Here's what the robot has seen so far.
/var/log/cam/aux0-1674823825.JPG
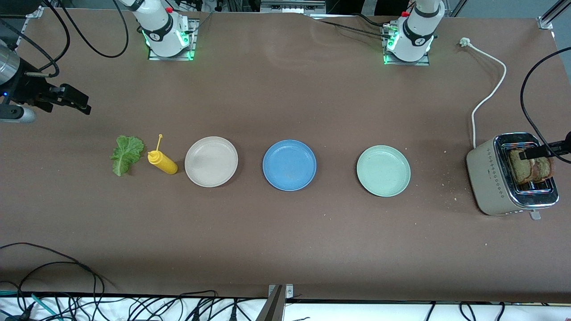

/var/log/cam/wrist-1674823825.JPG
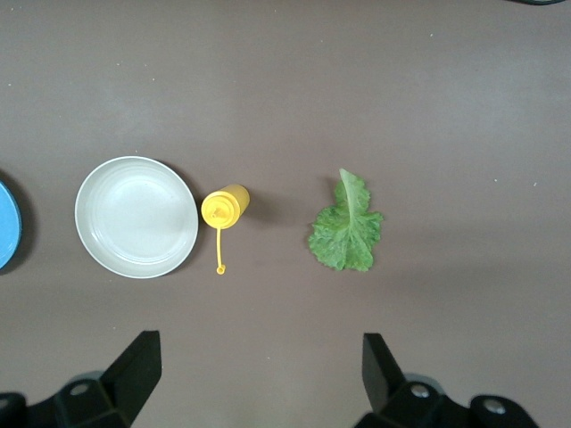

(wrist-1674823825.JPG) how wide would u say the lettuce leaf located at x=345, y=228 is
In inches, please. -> 4.2 inches
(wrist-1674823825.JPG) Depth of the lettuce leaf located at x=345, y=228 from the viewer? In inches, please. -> 21.6 inches
